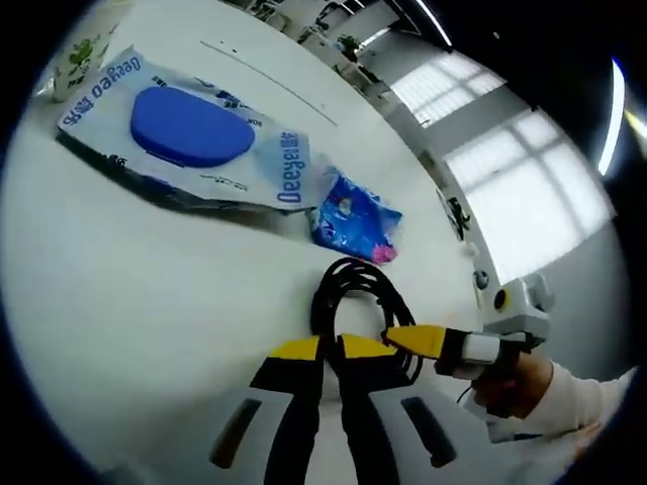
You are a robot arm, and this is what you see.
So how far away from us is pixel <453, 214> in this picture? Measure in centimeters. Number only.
130.3
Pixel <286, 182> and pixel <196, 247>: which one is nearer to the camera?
pixel <196, 247>
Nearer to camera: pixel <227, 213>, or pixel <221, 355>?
pixel <221, 355>
